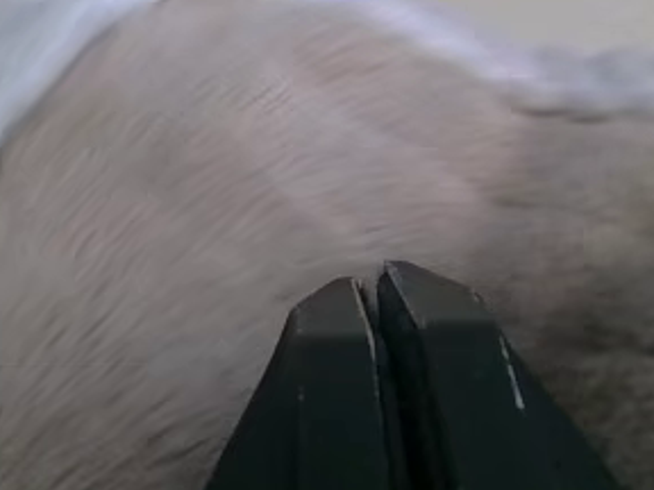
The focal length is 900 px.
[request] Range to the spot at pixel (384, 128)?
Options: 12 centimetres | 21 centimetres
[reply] 12 centimetres
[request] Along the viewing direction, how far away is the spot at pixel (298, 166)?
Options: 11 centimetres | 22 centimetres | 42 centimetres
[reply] 11 centimetres
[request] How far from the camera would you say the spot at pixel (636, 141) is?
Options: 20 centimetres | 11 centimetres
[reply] 11 centimetres
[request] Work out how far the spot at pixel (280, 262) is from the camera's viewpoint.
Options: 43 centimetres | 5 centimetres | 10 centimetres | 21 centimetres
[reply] 10 centimetres
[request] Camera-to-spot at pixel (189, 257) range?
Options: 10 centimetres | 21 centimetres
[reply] 10 centimetres
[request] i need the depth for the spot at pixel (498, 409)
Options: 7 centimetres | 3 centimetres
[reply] 7 centimetres
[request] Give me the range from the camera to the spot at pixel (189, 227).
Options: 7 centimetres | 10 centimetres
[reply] 10 centimetres
